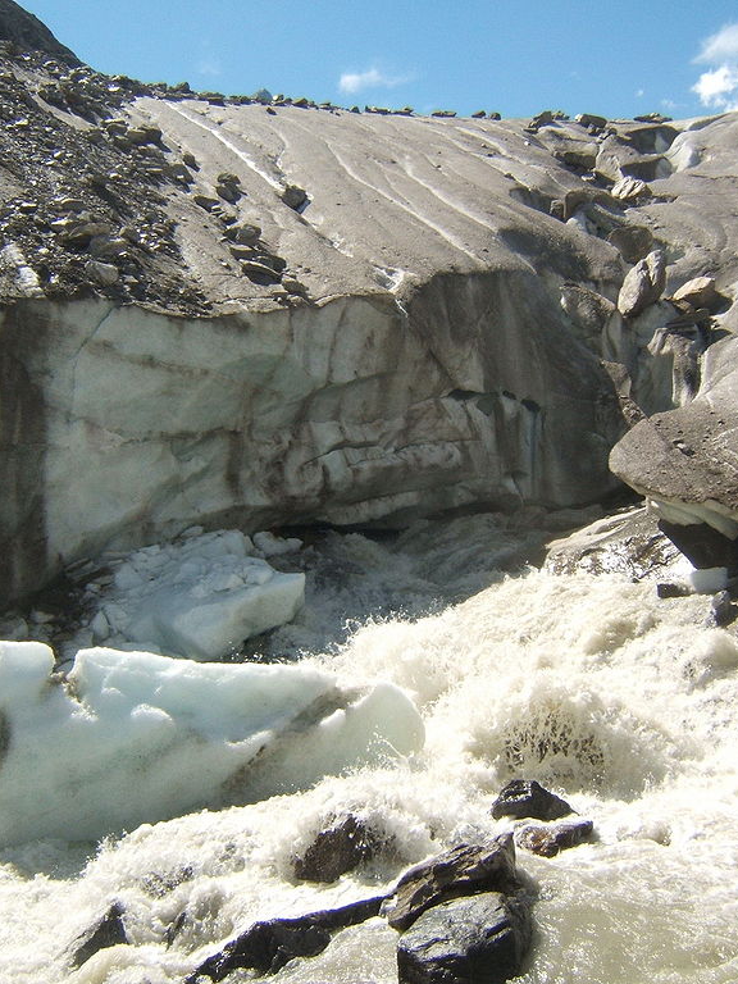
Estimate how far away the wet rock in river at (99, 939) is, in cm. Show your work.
Opposite edges: (71, 965), (124, 913)
Real size ≈ 31.9 cm
Size in pixels = √((124 − 71)² + (965 − 913)²) = 74 px
Focal length ≈ 1140 px
Depth = focal length × real size / size in pixels = 1140 × 31.9 / 74 = 491.4 cm
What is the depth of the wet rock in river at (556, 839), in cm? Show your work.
Opposite edges: (516, 842), (596, 836)
Real size ≈ 38.4 cm
Size in pixels = √((596 − 516)² + (842 − 836)²) = 80 px
Depth = focal length × real size / size in pixels = 1140 × 38.4 / 80 = 547.2 cm
